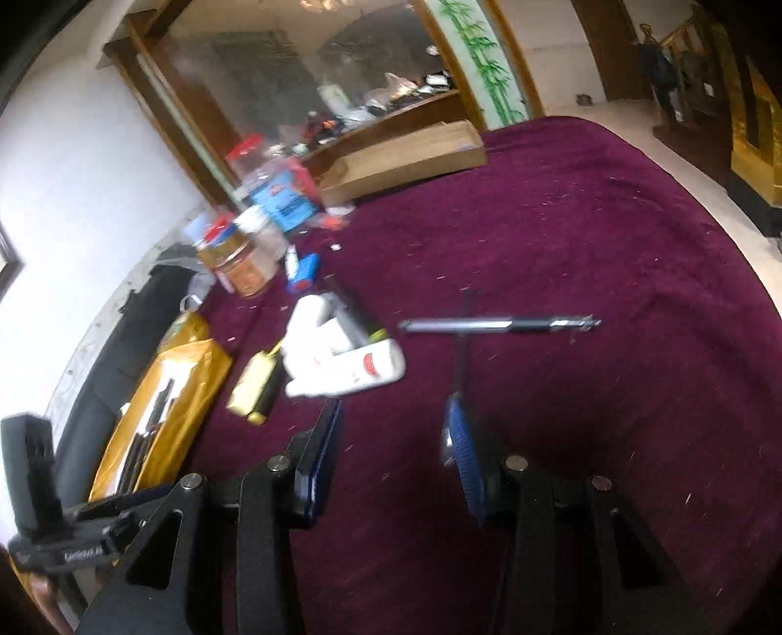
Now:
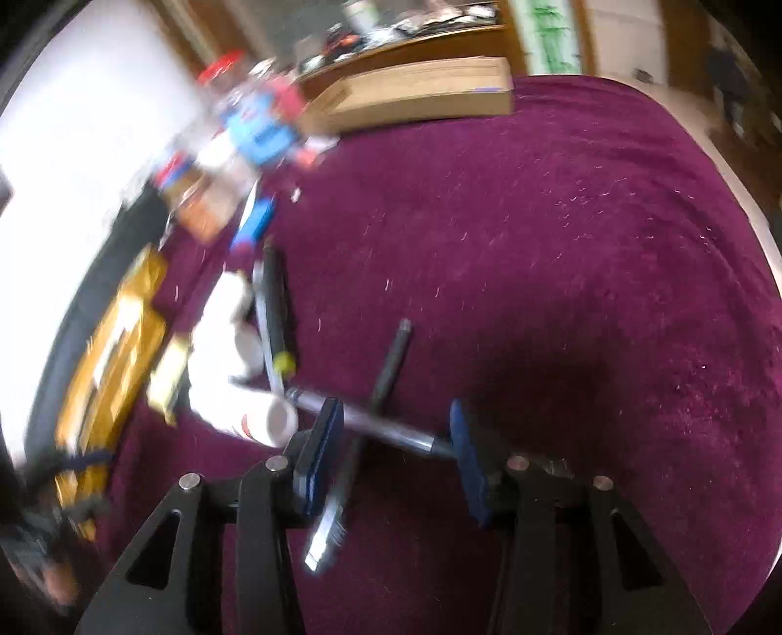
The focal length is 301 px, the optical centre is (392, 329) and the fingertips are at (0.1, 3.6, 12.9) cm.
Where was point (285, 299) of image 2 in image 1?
[359, 306]
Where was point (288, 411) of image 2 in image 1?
[398, 354]
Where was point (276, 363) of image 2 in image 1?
[372, 336]
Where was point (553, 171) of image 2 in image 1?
[528, 191]
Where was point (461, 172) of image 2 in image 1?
[463, 207]
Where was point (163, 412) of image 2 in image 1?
[247, 415]
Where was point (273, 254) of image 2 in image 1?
[337, 281]
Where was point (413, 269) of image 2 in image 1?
[456, 266]
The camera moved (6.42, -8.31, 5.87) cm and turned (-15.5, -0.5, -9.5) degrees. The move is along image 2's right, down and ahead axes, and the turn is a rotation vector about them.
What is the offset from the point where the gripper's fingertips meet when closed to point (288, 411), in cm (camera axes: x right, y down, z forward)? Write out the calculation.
In image 1: (398, 354)
Lens distortion: small
Corrected for the turn = (398, 354) rotated by (15.5, 0.5, 9.5) degrees = (403, 273)
Shift in y = 273 - 411 = -138 px
Pixels from centre = 273 - 329 = -56 px
Depth = (focal length × move down - pixels from centre × move ahead) / shift = (301 × (-8.31) - (-56) × 5.87) / (-138) = (-2501.31 - (-328.72)) / (-138) = -2172.59 / (-138) = 15.7 cm
Right of the camera ≈ -5.8 cm
Down from the camera ≈ 4.6 cm
From the fingertips = (right, down, depth) - fingertips = (-5.8, 4.6, 15.7) - (0.1, 3.6, 12.9) = (-5.9, 1.0, 2.8) cm
Between the fingers? no
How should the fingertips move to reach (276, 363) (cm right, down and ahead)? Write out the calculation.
In image 1: (372, 336)
Lens distortion: small
Corrected for the turn = (372, 336) rotated by (15.5, 0.5, 9.5) degrees = (380, 250)
Shift in y = 250 - 363 = -113 px
Pixels from centre = 250 - 329 = -79 px
Depth = (focal length × move down - pixels from centre × move ahead) / shift = (301 × (-8.31) - (-79) × 5.87) / (-113) = (-2501.31 - (-463.73)) / (-113) = -2037.58 / (-113) = 18.0 cm
Right of the camera ≈ -7.4 cm
Down from the camera ≈ 2.2 cm
From the fingertips = (right, down, depth) - fingertips = (-7.4, 2.2, 18.0) - (0.1, 3.6, 12.9) = (-7.5, -1.4, 5.1) cm
Between the fingers? no
